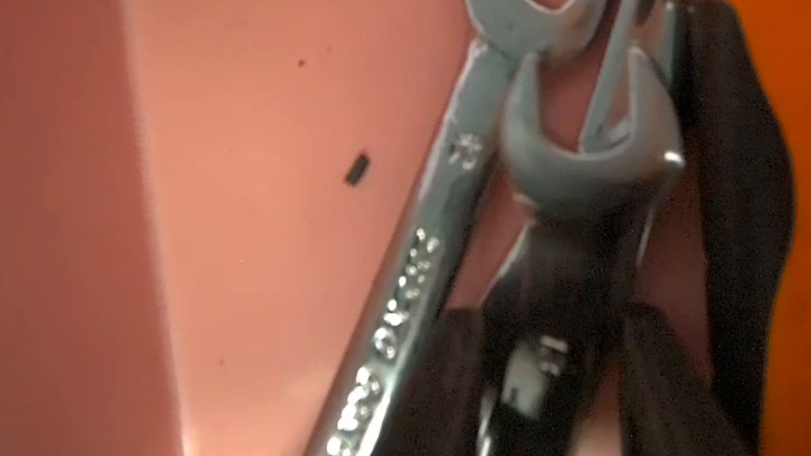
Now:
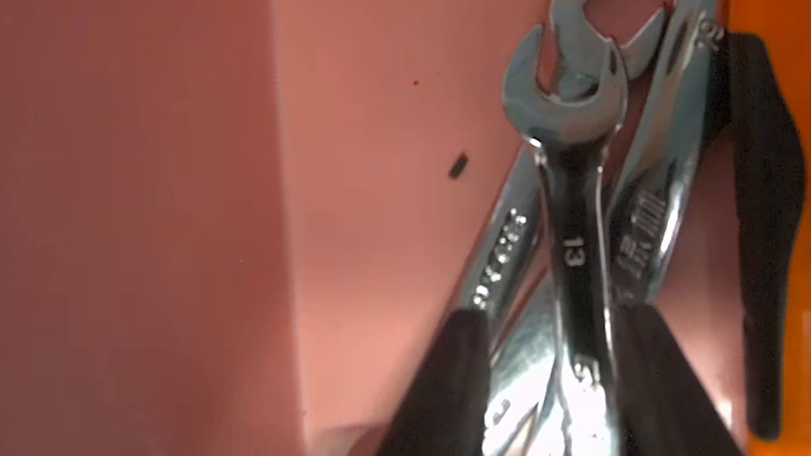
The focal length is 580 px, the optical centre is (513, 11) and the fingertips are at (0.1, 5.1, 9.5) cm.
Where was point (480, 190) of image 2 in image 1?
[385, 201]
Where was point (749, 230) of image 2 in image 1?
[719, 270]
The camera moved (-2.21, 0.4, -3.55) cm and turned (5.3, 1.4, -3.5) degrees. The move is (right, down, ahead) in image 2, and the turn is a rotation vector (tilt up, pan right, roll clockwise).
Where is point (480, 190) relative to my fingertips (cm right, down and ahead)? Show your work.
In image 1: (385, 201)
Lens distortion: small
Without the rotation = (385, 201) rotated by (-5.3, -1.4, 3.5) degrees = (352, 255)
Shift in x = 352 - 480 = -128 px
Pixels from centre = 352 - 513 = -161 px
Depth = (focal length * move right - pixels from centre * move ahead) / shift = (580 * (-2.21) - (-161) * (-3.55)) / (-128) = (-1281.8 - 571.55) / (-128) = -1853.35 / (-128) = 14.5 cm
Right of the camera ≈ -0.8 cm
Down from the camera ≈ 4.2 cm
Offset = (right, down, depth) - fingertips = (-0.8, 4.2, 14.5) - (0.1, 5.1, 9.5) = (-0.9, -0.9, 5.0) cm
Would closing now pinch that exact spot? no
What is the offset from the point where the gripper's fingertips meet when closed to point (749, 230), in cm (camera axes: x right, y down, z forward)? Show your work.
In image 1: (719, 270)
Lens distortion: small
Without the rotation = (719, 270) rotated by (-5.3, -1.4, 3.5) degrees = (694, 347)
Shift in y = 347 - 230 = 117 px
Pixels from centre = 347 - 11 = 336 px
Depth = (focal length * move down - pixels from centre * move ahead) / shift = (580 * 0.4 - 336 * (-3.55)) / 117 = (232 - (-1192.8)) / 117 = 1424.8 / 117 = 12.2 cm
Right of the camera ≈ 4.9 cm
Down from the camera ≈ 4.3 cm
Offset = (right, down, depth) - fingertips = (4.9, 4.3, 12.2) - (0.1, 5.1, 9.5) = (4.8, -0.8, 2.7) cm
Would closing now pinch that exact spot? no
